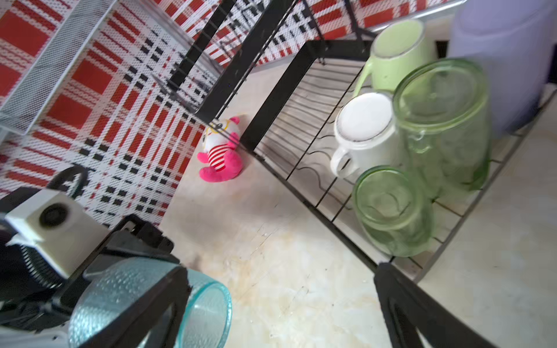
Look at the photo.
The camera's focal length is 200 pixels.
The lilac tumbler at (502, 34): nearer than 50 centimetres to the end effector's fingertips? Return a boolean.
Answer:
True
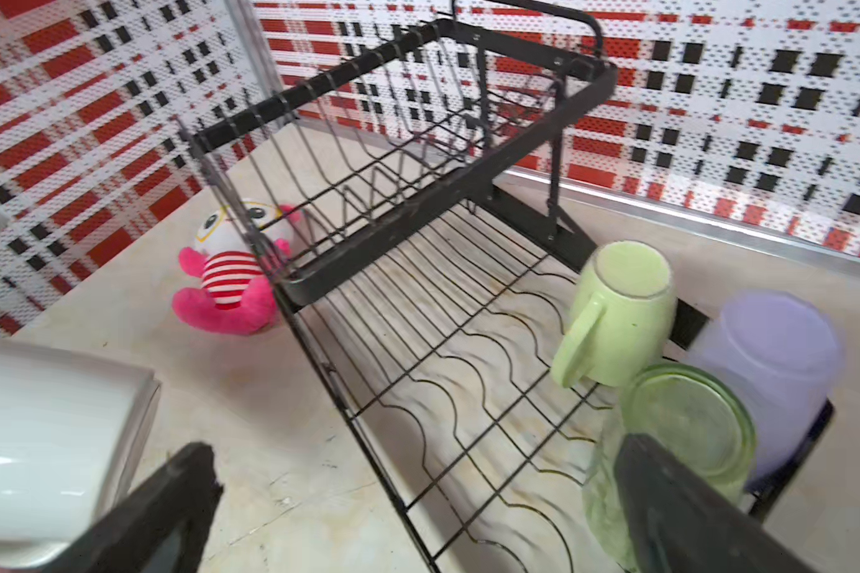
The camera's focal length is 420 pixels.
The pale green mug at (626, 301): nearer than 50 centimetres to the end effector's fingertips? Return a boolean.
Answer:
True
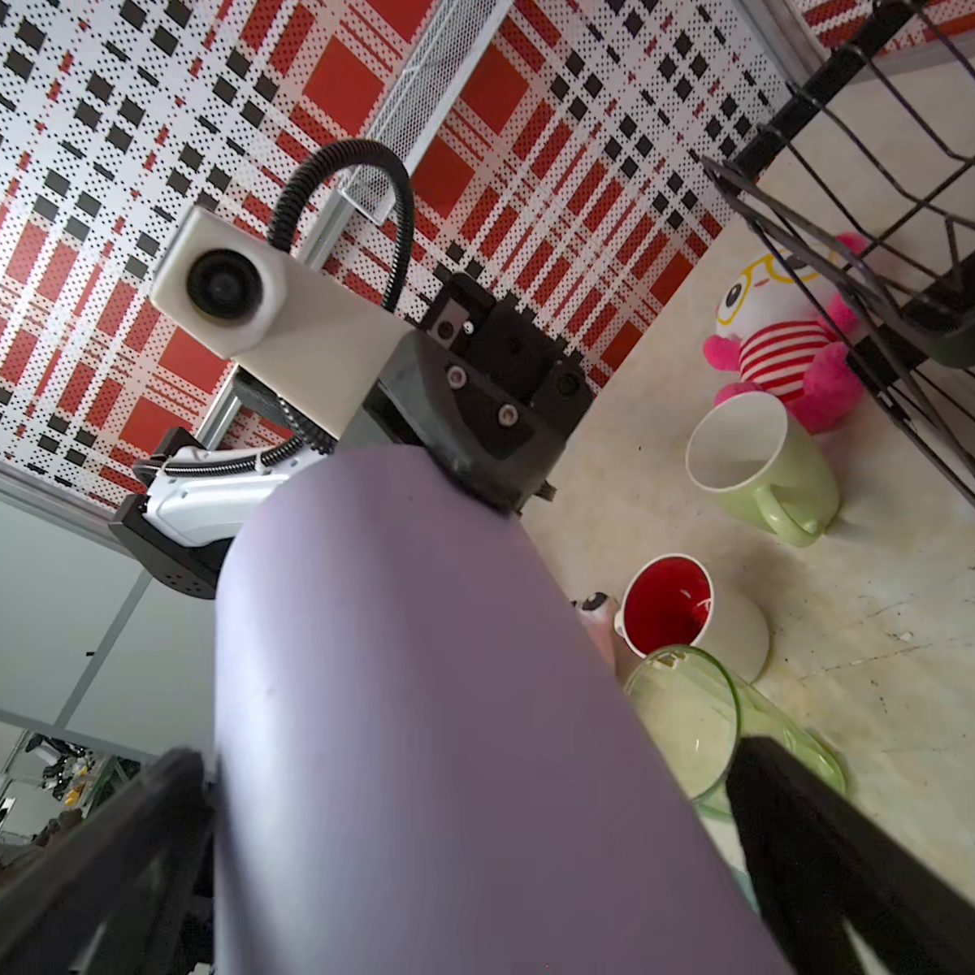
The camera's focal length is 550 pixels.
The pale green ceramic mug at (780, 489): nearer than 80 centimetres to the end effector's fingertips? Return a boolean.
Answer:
True
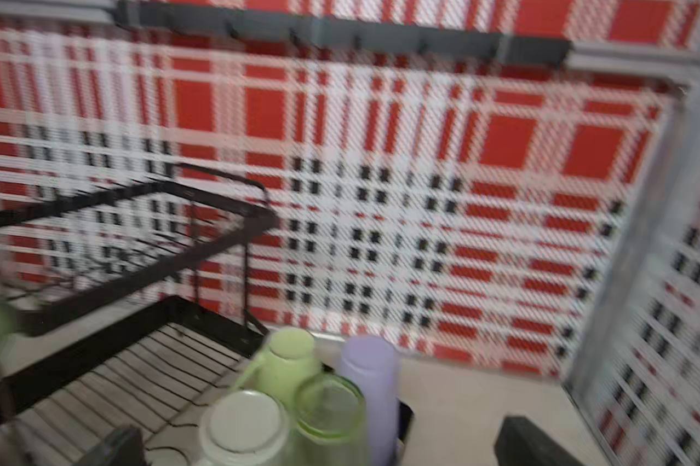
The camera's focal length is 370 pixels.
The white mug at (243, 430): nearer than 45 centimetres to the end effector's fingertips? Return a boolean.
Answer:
True
